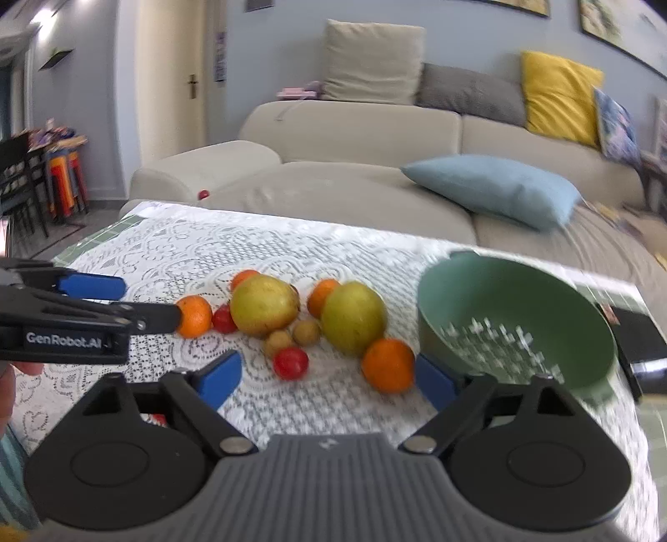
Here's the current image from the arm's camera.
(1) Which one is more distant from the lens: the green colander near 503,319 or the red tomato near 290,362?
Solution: The green colander
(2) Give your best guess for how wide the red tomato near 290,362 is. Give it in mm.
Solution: 31 mm
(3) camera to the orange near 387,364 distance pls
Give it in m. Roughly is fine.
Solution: 0.25 m
